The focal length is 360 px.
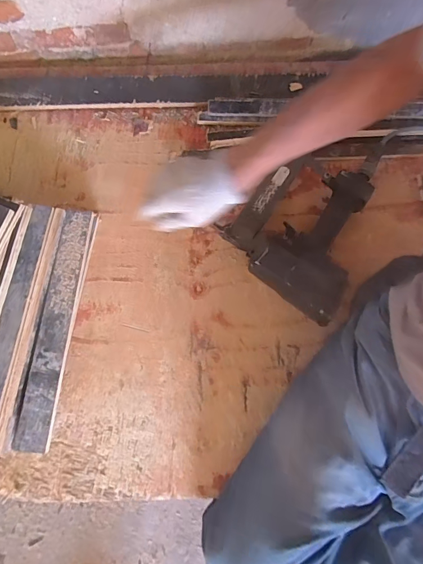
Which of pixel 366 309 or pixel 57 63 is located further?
pixel 57 63

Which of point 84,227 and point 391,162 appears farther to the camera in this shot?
point 391,162

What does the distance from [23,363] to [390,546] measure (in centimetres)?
58.0

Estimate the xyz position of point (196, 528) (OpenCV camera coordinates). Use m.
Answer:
(-0.056, 0.682, 1.240)

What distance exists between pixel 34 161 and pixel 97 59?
277mm

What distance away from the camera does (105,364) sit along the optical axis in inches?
24.61

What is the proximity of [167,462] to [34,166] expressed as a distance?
1.871 feet

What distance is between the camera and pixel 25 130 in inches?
25.88

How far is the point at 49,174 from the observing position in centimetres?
65.3

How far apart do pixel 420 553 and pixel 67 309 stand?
59.3cm

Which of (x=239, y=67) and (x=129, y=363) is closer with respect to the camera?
(x=129, y=363)

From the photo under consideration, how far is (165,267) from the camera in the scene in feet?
2.129

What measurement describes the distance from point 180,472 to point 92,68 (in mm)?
766

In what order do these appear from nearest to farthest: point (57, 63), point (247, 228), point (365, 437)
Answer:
1. point (365, 437)
2. point (247, 228)
3. point (57, 63)

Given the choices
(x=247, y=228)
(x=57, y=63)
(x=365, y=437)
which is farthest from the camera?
(x=57, y=63)

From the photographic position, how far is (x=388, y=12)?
0.647 m

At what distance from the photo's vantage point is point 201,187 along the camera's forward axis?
0.439 metres

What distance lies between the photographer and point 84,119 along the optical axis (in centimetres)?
66.8

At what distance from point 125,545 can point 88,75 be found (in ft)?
4.246

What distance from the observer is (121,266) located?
642 millimetres

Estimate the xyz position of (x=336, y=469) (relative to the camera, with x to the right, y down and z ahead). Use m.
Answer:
(0.155, 0.223, 0.536)

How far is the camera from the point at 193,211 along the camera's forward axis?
0.461 m

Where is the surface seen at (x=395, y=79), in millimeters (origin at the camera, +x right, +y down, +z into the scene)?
(197, -224, 361)
